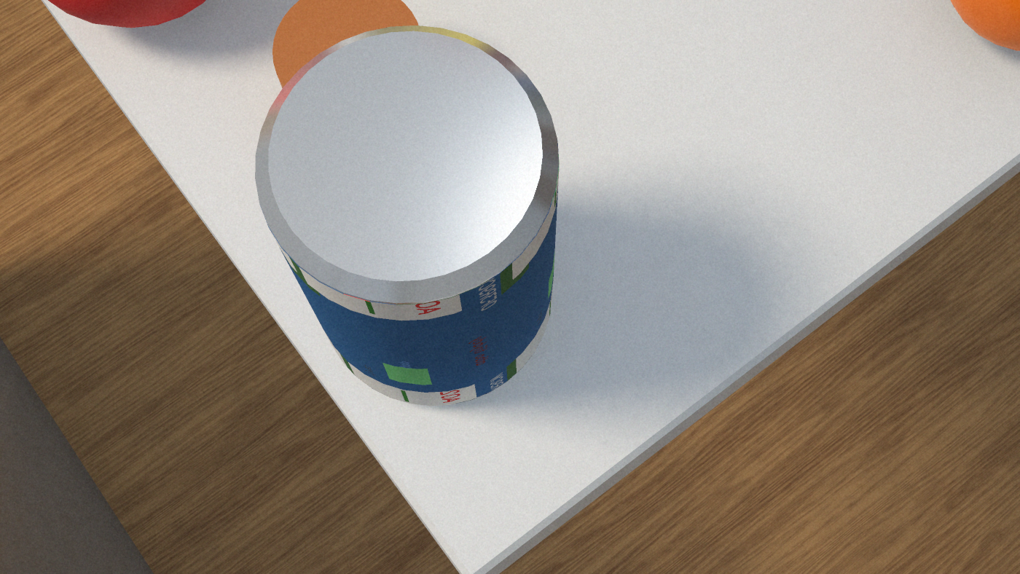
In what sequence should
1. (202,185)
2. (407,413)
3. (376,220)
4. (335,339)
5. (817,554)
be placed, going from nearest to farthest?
1. (376,220)
2. (335,339)
3. (407,413)
4. (202,185)
5. (817,554)

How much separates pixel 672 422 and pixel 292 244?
0.488 feet

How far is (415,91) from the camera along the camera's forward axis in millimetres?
304

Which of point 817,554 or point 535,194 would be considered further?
point 817,554

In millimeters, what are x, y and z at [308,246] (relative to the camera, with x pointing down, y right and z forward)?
(-9, -47, 291)

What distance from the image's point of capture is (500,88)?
0.304 m

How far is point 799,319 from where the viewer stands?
0.399 metres

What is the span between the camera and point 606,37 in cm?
43.3

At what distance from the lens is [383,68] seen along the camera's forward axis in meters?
0.306

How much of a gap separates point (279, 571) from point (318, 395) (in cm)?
17.0

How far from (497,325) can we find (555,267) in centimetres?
8.0

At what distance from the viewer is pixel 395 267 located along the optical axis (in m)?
0.289

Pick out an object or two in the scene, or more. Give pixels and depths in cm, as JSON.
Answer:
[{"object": "can", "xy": [417, 208], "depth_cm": 29.4}]

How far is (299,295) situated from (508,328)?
0.308 feet

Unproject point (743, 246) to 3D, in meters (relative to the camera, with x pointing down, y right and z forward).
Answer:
(-0.013, 0.076, 0.407)

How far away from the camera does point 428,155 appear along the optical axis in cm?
29.9

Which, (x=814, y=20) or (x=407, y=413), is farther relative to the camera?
(x=814, y=20)

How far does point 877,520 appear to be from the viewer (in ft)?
3.804
